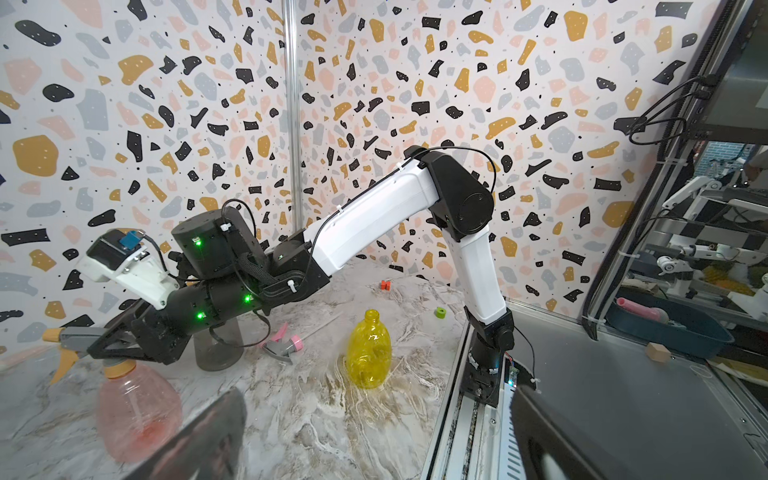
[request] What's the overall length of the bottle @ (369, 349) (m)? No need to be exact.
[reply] 0.14 m
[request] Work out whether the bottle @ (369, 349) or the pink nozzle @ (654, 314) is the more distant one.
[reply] The pink nozzle
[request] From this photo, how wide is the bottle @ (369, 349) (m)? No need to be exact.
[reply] 0.08 m
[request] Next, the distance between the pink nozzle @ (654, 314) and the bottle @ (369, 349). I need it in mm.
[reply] 801 mm
